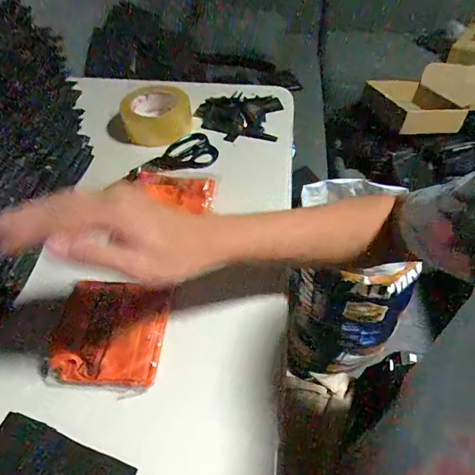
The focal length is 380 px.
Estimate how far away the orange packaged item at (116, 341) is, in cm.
41.5
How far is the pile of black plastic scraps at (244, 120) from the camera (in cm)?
68.8
